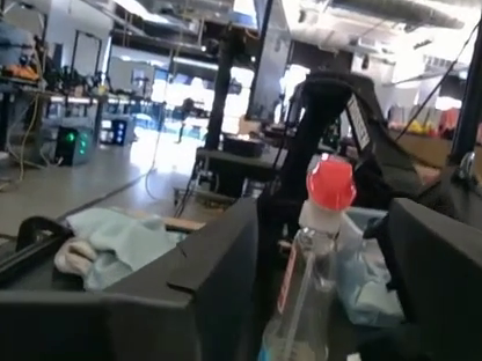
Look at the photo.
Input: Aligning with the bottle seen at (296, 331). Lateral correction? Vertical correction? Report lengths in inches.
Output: left: 0.3 inches, down: 6.1 inches
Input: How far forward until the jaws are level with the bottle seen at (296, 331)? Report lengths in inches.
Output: 4.5 inches
